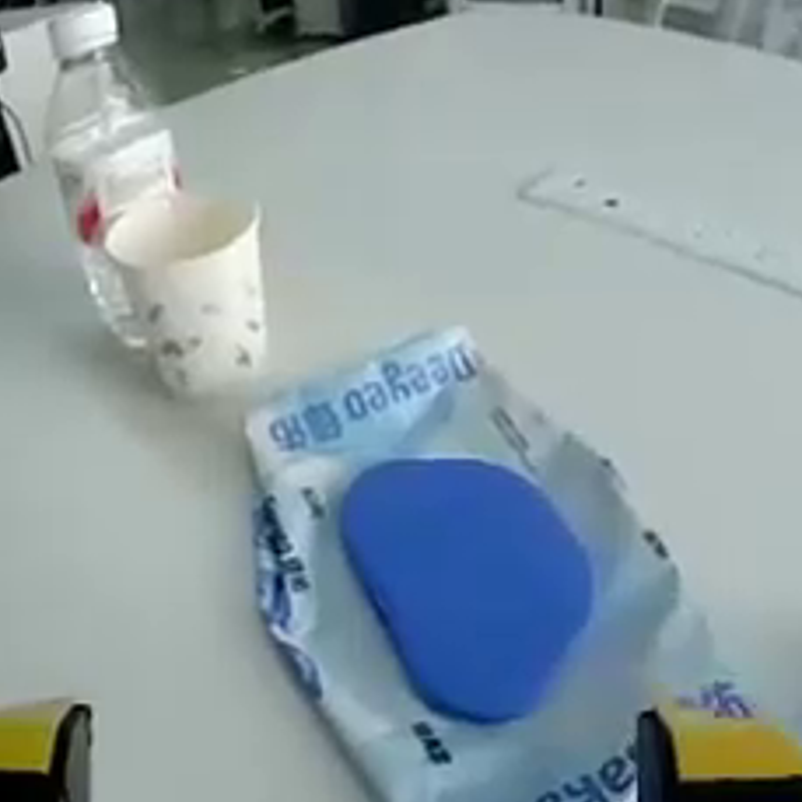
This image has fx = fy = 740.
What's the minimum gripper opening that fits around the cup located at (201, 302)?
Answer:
It measures about 5.5 cm.
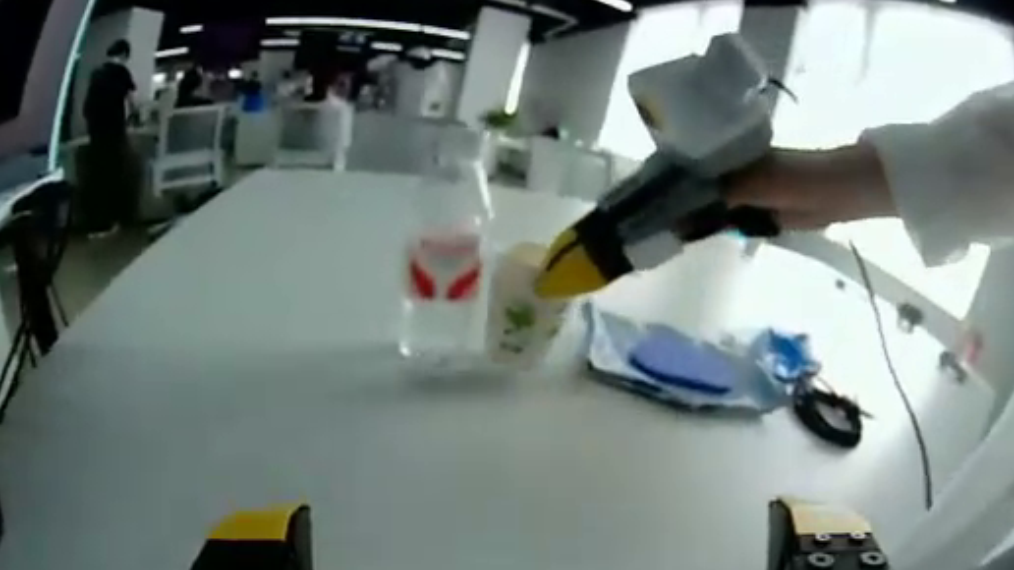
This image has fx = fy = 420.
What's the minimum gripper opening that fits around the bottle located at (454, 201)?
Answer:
It measures about 4.8 cm.
